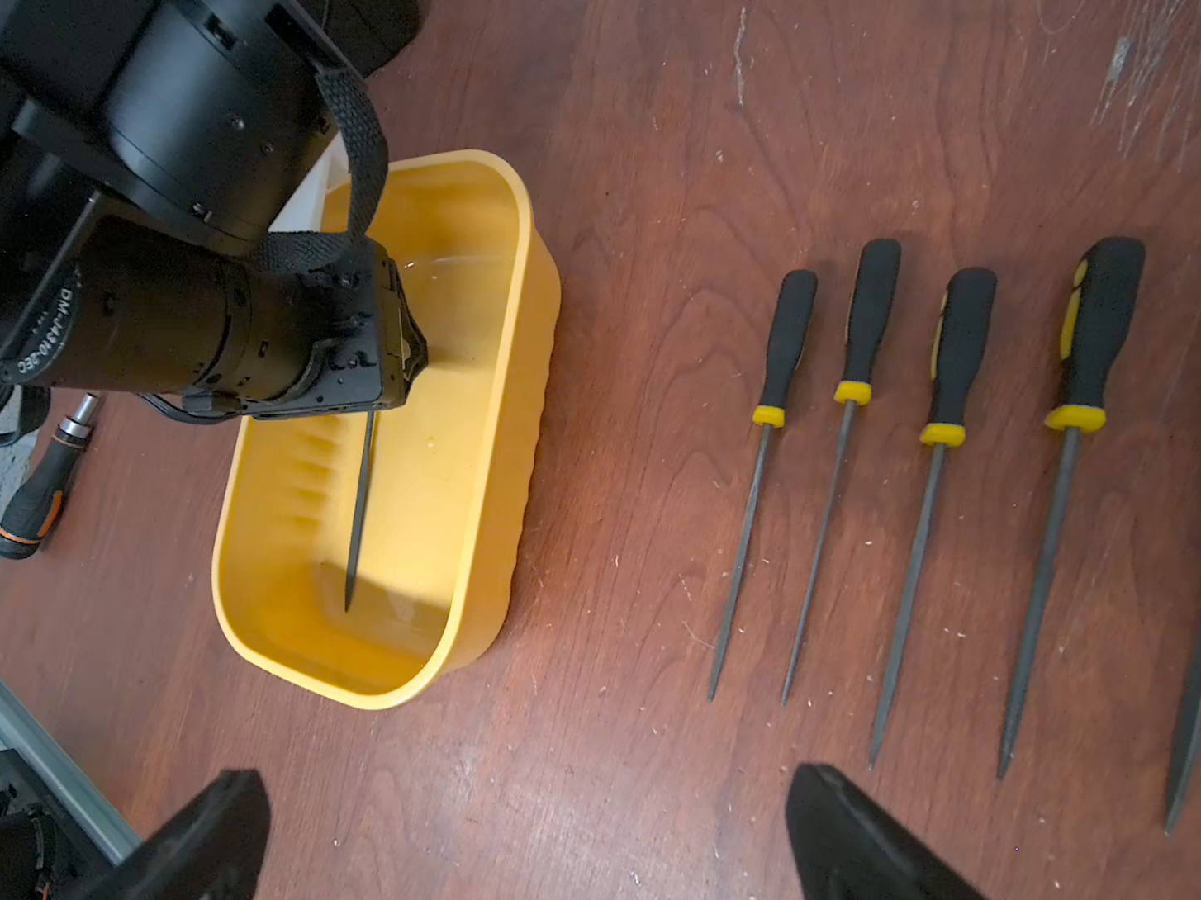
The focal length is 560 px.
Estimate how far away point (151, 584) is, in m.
0.436
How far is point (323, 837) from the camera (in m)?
0.317
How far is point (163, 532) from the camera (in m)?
0.439
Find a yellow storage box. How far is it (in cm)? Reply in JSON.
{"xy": [454, 225], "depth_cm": 31.0}
